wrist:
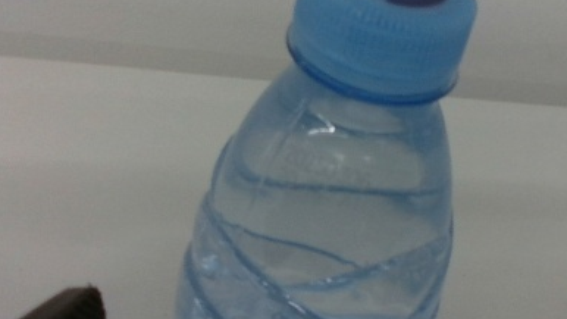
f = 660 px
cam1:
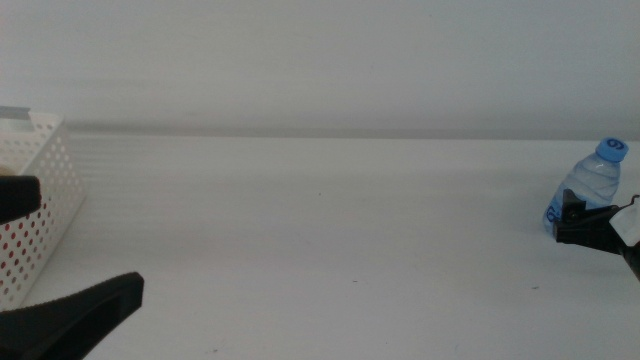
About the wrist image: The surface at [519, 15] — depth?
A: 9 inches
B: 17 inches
B
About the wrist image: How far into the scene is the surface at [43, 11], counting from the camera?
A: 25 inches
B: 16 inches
B
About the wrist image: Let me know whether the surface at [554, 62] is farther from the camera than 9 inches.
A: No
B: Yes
B
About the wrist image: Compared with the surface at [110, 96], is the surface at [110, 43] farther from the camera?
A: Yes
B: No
A
